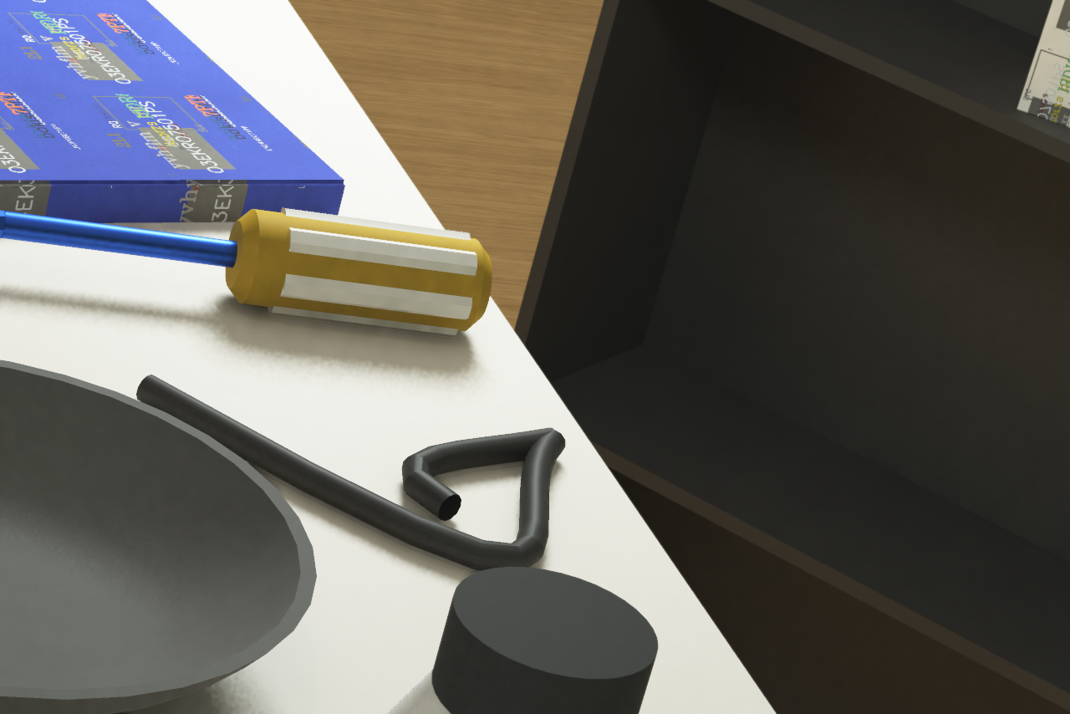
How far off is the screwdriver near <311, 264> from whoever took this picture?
0.75 m
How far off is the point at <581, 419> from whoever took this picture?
2.01 m
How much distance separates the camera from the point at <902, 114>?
2.00 m
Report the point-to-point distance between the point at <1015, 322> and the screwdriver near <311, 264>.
1.28 m
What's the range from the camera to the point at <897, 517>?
1.99 m
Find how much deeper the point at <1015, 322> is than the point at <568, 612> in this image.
1.51 m
